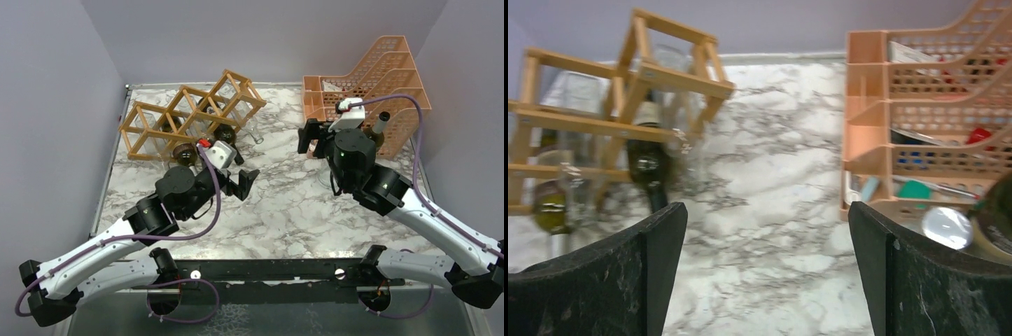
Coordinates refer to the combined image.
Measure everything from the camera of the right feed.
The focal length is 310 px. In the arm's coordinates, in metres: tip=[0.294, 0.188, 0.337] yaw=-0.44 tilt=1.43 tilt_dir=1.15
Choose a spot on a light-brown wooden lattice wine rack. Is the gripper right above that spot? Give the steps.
Light-brown wooden lattice wine rack: at (684, 78)
Going straight down, the gripper lands at: (815, 305)
Offset right in the image ≈ -0.130 m
Offset up in the image ≈ 0.233 m
Image right, in the arm's axes = (cos(yaw), sin(yaw)) = (cos(-0.44), sin(-0.44)) = (0.905, -0.426)
Image up, in the arm's axes = (-sin(yaw), cos(yaw)) = (0.426, 0.905)
Move = offset right × image right + offset up × image up = -0.130 × (0.905, -0.426) + 0.233 × (0.426, 0.905) = (-0.018, 0.266) m
New position = tip + move = (0.294, 0.188) + (-0.018, 0.266) = (0.276, 0.454) m
Length of the move = √((-0.018)² + 0.266²) = 0.267 m
Lined up (within 0.02 m)? 0.267 ≥ 0.02, so no
